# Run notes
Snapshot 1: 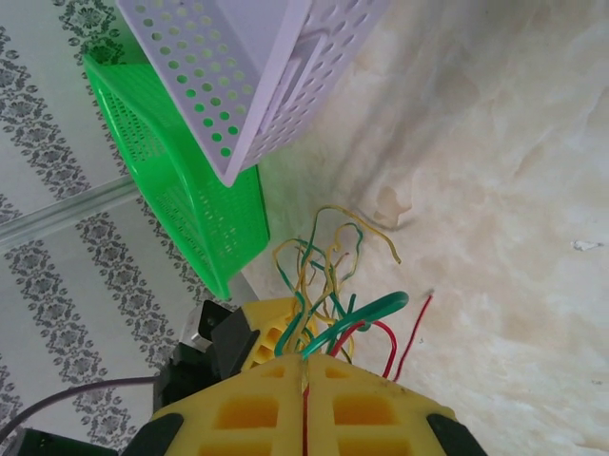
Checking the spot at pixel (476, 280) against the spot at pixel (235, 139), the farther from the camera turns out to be the spot at pixel (235, 139).
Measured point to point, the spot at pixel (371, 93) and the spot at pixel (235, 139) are 12 cm apart.
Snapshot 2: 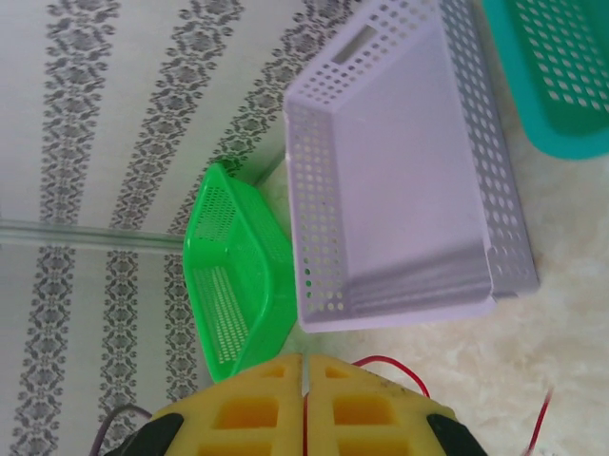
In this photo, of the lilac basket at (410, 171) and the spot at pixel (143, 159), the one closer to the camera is the lilac basket at (410, 171).
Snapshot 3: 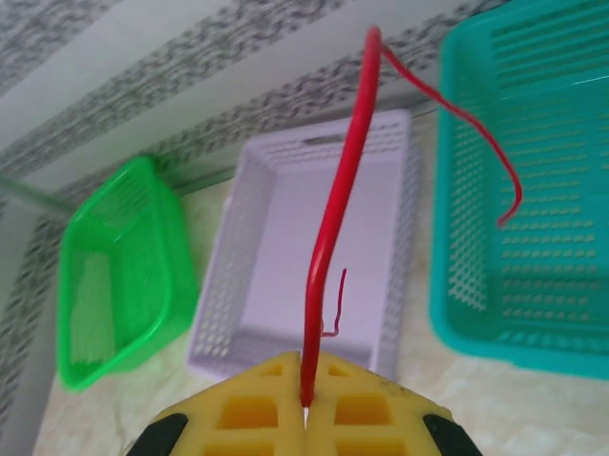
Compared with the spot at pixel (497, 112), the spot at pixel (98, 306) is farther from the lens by 24 cm.
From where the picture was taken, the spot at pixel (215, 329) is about 51 cm away.
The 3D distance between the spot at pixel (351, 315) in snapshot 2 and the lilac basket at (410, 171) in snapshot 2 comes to 20 cm.
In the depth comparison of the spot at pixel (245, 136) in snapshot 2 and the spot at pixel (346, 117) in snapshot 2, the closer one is the spot at pixel (346, 117) in snapshot 2.
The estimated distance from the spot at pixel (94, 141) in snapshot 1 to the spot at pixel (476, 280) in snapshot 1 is 71 cm.
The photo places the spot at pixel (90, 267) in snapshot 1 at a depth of 76 cm.
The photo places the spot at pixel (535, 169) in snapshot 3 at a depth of 41 cm.
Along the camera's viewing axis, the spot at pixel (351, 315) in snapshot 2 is 49 cm out.
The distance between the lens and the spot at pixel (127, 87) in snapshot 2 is 55 cm.
